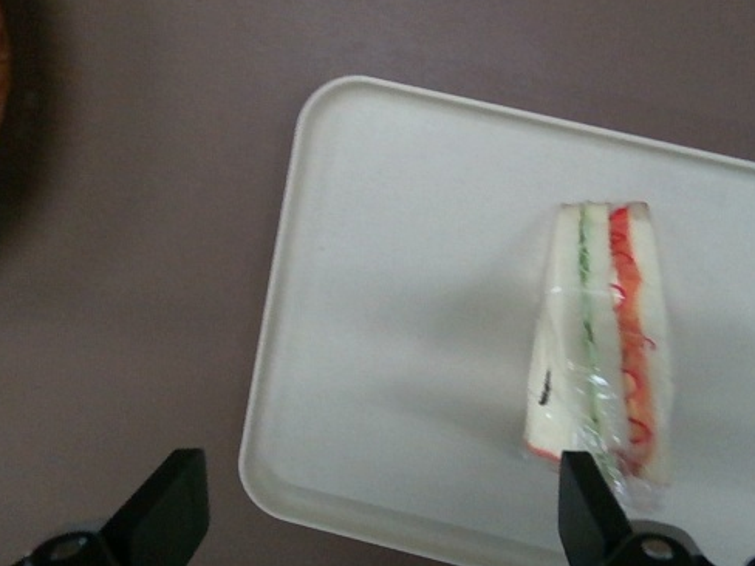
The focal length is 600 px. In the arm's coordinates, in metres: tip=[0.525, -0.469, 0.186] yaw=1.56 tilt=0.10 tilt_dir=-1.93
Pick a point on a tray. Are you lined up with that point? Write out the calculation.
Tray: at (398, 336)
Going straight down, the gripper lands at: (440, 316)
Gap right in the picture: about -0.024 m
Gap up in the picture: about -0.012 m
Picture right, in the arm's axes = (cos(yaw), sin(yaw)) = (cos(1.56), sin(1.56)) = (0.011, 1.000)
Picture up, in the arm's axes = (-sin(yaw), cos(yaw)) = (-1.000, 0.011)
Move = gap right * picture right + gap up * picture up = -0.024 * (0.011, 1.000) + (-0.012) * (-1.000, 0.011) = (0.012, -0.024) m
Target = tip + move = (0.525, -0.469) + (0.012, -0.024) = (0.537, -0.493) m
Distance to move = sqrt(0.012^2 + (-0.024)^2) = 0.027 m
Lined up (within 0.02 m)? 0.027 >= 0.02, so no
